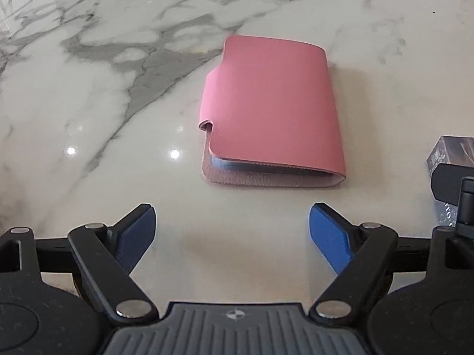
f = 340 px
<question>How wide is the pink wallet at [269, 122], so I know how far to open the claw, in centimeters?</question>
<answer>~7.7cm</answer>
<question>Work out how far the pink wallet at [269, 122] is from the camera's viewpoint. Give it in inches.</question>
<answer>~6.9in</answer>
